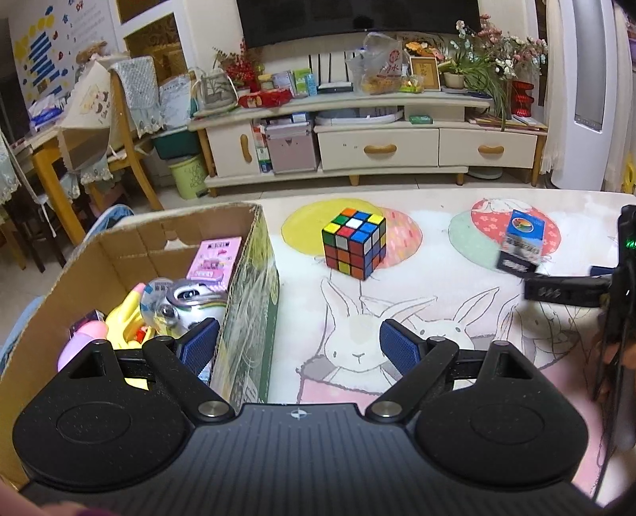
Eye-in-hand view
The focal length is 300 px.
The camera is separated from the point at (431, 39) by 1079 mm.
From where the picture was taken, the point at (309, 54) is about 1203 mm away.
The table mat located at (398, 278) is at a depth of 316 mm.
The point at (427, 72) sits 1090 mm from the camera.
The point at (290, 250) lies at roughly 379 mm from the camera.
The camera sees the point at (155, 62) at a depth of 1210 mm.
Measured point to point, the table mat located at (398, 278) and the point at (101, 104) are 1396 mm apart.
